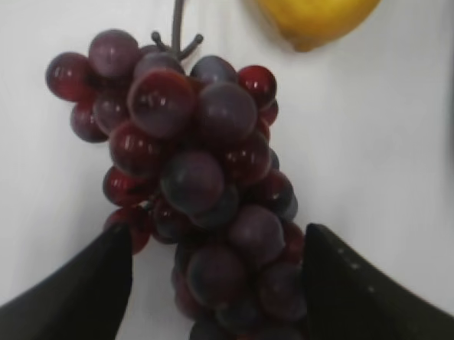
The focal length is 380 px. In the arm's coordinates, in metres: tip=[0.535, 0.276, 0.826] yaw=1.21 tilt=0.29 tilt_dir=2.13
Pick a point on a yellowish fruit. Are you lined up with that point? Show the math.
Yellowish fruit: pixel (313, 12)
Spot straight below the gripper: (216, 249)
Error right in the picture ≈ 0.040 m
Error up in the picture ≈ 0.079 m
Picture right, in the arm's axes = (cos(yaw), sin(yaw)) = (cos(1.21), sin(1.21)) = (0.353, 0.936)
Picture up, in the arm's axes = (-sin(yaw), cos(yaw)) = (-0.936, 0.353)
Move = error right × picture right + error up × picture up = 0.040 × (0.353, 0.936) + 0.079 × (-0.936, 0.353) = (-0.060, 0.065) m
Target = tip + move = (0.535, 0.276) + (-0.060, 0.065) = (0.475, 0.341) m
Length of the move = √((-0.060)² + 0.065²) = 0.088 m
Lined up (within 0.02 m)? 0.088 ≥ 0.02, so no
